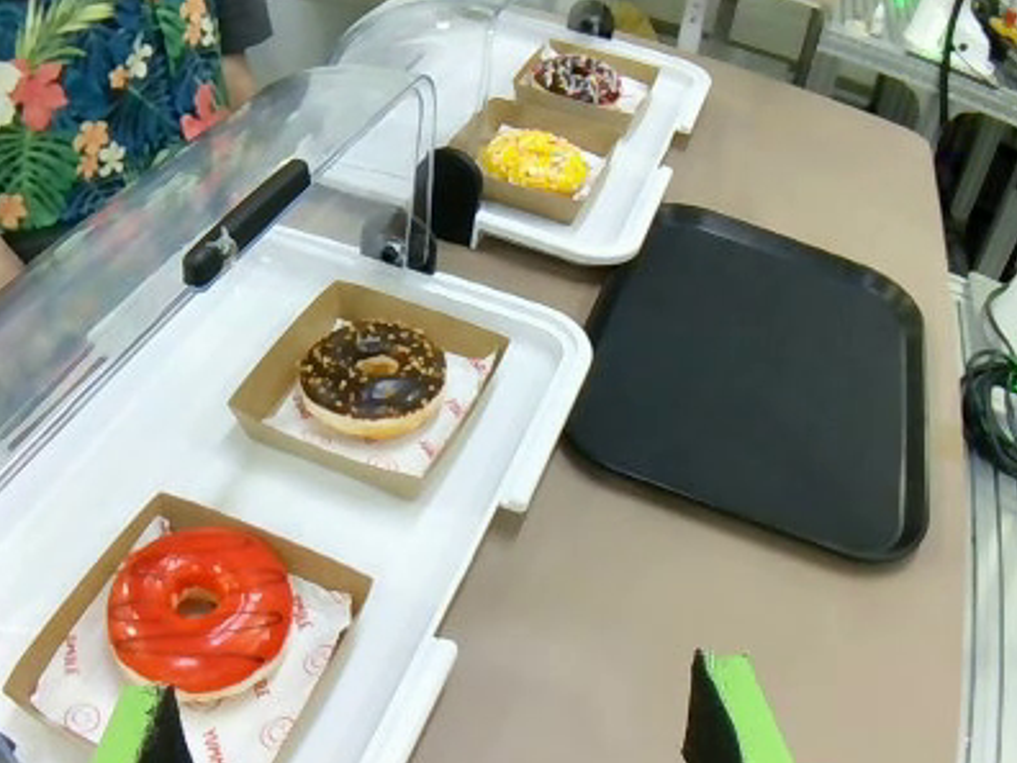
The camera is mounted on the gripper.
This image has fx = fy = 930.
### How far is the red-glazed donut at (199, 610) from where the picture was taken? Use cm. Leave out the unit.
45.7

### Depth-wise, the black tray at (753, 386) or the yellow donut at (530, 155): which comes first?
black tray

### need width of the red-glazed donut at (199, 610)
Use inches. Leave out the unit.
3.6

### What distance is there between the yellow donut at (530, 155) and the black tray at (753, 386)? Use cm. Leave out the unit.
28.3

